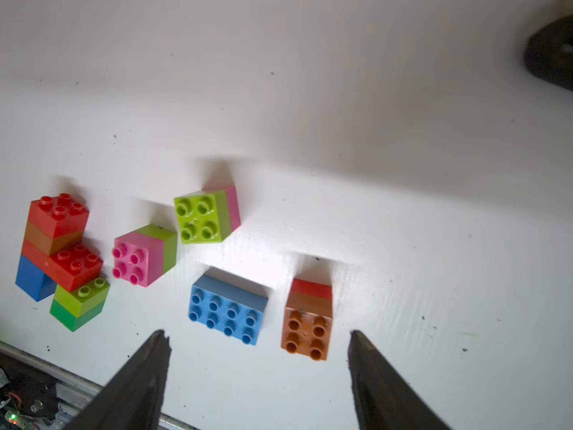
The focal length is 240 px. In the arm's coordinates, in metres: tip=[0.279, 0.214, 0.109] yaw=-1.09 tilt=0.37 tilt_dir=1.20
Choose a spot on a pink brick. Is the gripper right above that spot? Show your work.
Pink brick: at (138, 249)
Going straight down, the gripper lands at: (289, 256)
Gap right in the image: about -0.112 m
Gap up in the image: about 0.006 m
Image right, in the arm's axes = (cos(yaw), sin(yaw)) = (cos(-1.09), sin(-1.09)) = (0.462, -0.887)
Image up, in the arm's axes = (-sin(yaw), cos(yaw)) = (0.887, 0.462)
Move = gap right * image right + gap up * image up = -0.112 * (0.462, -0.887) + 0.006 * (0.887, 0.462) = (-0.046, 0.102) m
New position = tip + move = (0.279, 0.214) + (-0.046, 0.102) = (0.233, 0.316) m
Length of the move = sqrt((-0.046)^2 + 0.102^2) = 0.112 m
Lined up (within 0.02 m)? 0.112 >= 0.02, so no
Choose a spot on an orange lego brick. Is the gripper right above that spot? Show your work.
Orange lego brick: at (50, 245)
Going straight down, the gripper lands at: (289, 256)
Gap right in the image: about -0.214 m
Gap up in the image: about -0.001 m
Image right, in the arm's axes = (cos(yaw), sin(yaw)) = (cos(-1.09), sin(-1.09)) = (0.462, -0.887)
Image up, in the arm's axes = (-sin(yaw), cos(yaw)) = (0.887, 0.462)
Move = gap right * image right + gap up * image up = -0.214 * (0.462, -0.887) + (-0.001) * (0.887, 0.462) = (-0.100, 0.189) m
New position = tip + move = (0.279, 0.214) + (-0.100, 0.189) = (0.179, 0.403) m
Length of the move = sqrt((-0.100)^2 + 0.189^2) = 0.214 m
Lined up (within 0.02 m)? 0.214 >= 0.02, so no
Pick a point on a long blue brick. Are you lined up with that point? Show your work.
Long blue brick: at (220, 300)
Going straight down, the gripper lands at: (289, 256)
Gap right in the image: about -0.052 m
Gap up in the image: about -0.034 m
Image right, in the arm's axes = (cos(yaw), sin(yaw)) = (cos(-1.09), sin(-1.09)) = (0.462, -0.887)
Image up, in the arm's axes = (-sin(yaw), cos(yaw)) = (0.887, 0.462)
Move = gap right * image right + gap up * image up = -0.052 * (0.462, -0.887) + (-0.034) * (0.887, 0.462) = (-0.054, 0.030) m
New position = tip + move = (0.279, 0.214) + (-0.054, 0.030) = (0.225, 0.244) m
Length of the move = sqrt((-0.054)^2 + 0.030^2) = 0.062 m
Lined up (within 0.02 m)? 0.062 >= 0.02, so no
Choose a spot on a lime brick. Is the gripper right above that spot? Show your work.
Lime brick: at (78, 300)
Going straight down, the gripper lands at: (289, 256)
Gap right in the image: about -0.191 m
Gap up in the image: about -0.050 m
Image right, in the arm's axes = (cos(yaw), sin(yaw)) = (cos(-1.09), sin(-1.09)) = (0.462, -0.887)
Image up, in the arm's axes = (-sin(yaw), cos(yaw)) = (0.887, 0.462)
Move = gap right * image right + gap up * image up = -0.191 * (0.462, -0.887) + (-0.050) * (0.887, 0.462) = (-0.133, 0.146) m
New position = tip + move = (0.279, 0.214) + (-0.133, 0.146) = (0.146, 0.360) m
Length of the move = sqrt((-0.133)^2 + 0.146^2) = 0.197 m
Lined up (within 0.02 m)? 0.197 >= 0.02, so no
